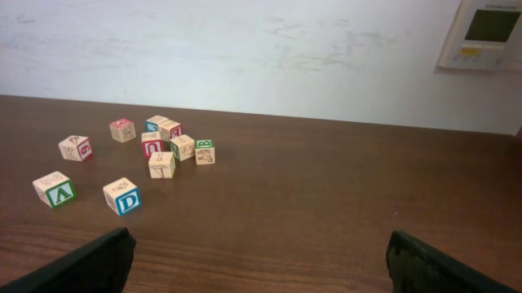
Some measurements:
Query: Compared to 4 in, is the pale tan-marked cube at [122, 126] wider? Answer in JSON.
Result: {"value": false}
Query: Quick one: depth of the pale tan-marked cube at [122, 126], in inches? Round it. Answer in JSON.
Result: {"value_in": 19}
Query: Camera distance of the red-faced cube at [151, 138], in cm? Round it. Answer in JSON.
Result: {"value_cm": 44}
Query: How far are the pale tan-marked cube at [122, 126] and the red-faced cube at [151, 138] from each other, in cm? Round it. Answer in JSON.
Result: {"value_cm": 8}
